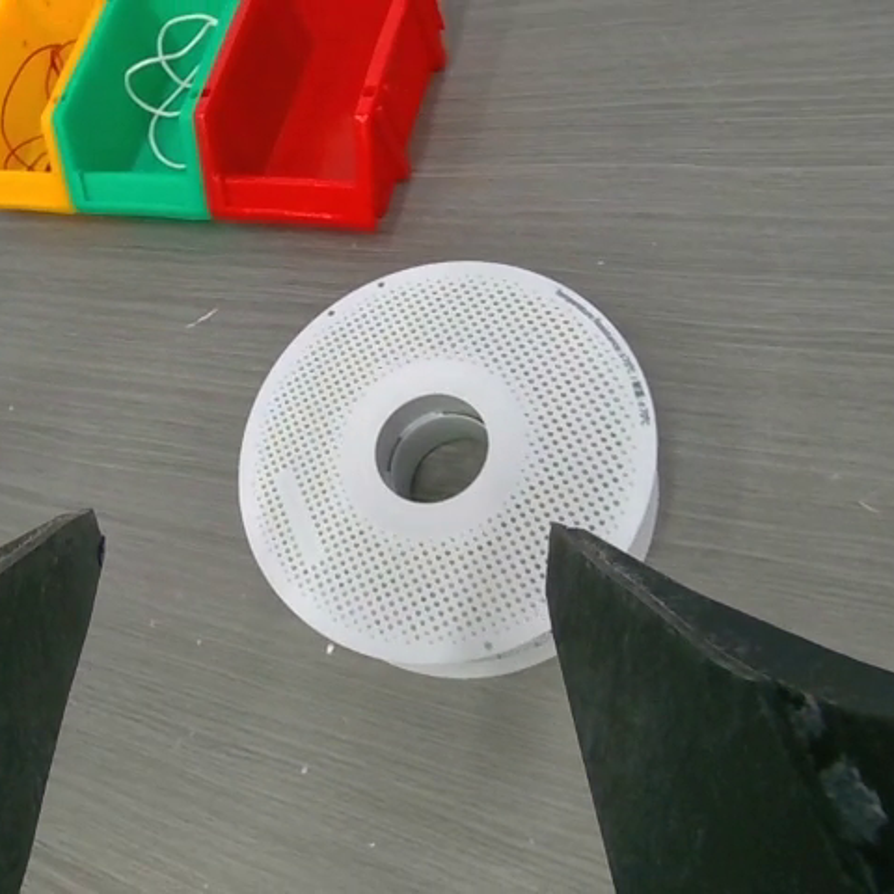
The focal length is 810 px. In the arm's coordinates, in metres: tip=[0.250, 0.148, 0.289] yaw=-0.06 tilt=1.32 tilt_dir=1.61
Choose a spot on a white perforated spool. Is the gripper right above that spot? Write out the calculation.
White perforated spool: pixel (408, 576)
Going straight down, the gripper lands at: (546, 705)
Error right in the image ≈ -0.044 m
Error up in the image ≈ 0.050 m
Image right, in the arm's axes = (cos(yaw), sin(yaw)) = (cos(-0.06), sin(-0.06)) = (0.998, -0.060)
Image up, in the arm's axes = (-sin(yaw), cos(yaw)) = (0.060, 0.998)
Move = error right * image right + error up * image up = -0.044 * (0.998, -0.060) + 0.050 * (0.060, 0.998) = (-0.041, 0.053) m
Goal = tip + move = (0.250, 0.148) + (-0.041, 0.053) = (0.209, 0.201) m
Length of the move = sqrt((-0.041)^2 + 0.053^2) = 0.067 m
Lined up (within 0.02 m)? 0.067 >= 0.02, so no
